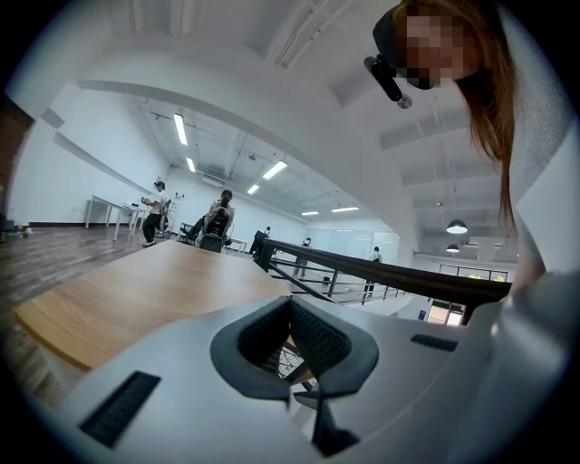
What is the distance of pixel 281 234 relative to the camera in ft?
19.847

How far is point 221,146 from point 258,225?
3368 mm

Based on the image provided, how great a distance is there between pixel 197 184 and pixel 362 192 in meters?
6.104

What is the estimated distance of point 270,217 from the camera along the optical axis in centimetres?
601.7

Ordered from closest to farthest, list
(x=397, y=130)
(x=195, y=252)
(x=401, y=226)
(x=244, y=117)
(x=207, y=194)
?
(x=195, y=252) < (x=244, y=117) < (x=397, y=130) < (x=401, y=226) < (x=207, y=194)

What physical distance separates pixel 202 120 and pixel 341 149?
3.461 metres

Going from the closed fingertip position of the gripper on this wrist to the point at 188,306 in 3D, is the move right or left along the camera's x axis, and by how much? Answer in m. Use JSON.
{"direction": "left", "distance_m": 0.303}

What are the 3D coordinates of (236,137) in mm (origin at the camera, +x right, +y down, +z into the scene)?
(-1484, -2626, 3262)

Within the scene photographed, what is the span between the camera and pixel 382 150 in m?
2.752

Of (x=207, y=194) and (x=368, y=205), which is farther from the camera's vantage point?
(x=207, y=194)

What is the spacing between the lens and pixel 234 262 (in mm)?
1065

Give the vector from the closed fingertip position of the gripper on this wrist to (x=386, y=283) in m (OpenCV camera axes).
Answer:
(0.342, 0.137, 0.310)

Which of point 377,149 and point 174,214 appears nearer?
point 377,149

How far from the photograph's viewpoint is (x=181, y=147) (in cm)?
372.1

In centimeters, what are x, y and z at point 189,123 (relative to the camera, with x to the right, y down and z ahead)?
(-272.1, -292.0, 265.0)

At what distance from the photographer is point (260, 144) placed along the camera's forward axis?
11.481 feet

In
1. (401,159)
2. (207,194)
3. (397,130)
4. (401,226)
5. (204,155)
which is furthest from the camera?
(207,194)

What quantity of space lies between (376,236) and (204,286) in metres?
5.893

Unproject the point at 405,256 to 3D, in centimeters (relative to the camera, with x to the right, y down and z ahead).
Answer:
(486.3, 106.4, 472.3)

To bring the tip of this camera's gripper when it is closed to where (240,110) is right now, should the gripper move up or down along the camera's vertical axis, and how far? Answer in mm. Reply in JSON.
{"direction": "up", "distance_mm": 1393}

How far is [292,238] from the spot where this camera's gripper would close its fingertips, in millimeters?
6010

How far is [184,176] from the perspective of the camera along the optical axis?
4.738 m

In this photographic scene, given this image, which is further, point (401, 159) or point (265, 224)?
point (265, 224)

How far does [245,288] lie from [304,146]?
1.780 m

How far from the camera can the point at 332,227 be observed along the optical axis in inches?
226.01

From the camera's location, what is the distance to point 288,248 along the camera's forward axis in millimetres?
1066

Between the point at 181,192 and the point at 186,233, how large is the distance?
79.85 inches
